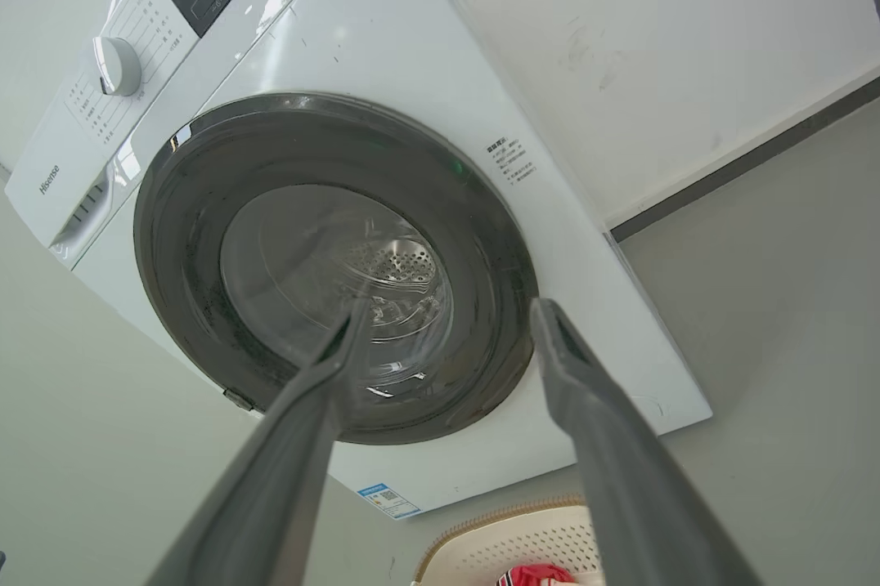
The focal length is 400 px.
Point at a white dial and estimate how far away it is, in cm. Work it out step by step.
Pixel: (111, 61)
Endpoints: (113, 38), (113, 95)
Apparent size = 95 - 38 = 57 px
Physical size ~ 5.4 cm
Distance from the camera = focal length * physical size / apparent size = 400 * 5.4 / 57 = 37.9 cm
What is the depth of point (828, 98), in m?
0.820
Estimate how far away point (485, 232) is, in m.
0.397
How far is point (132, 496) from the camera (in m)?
1.069
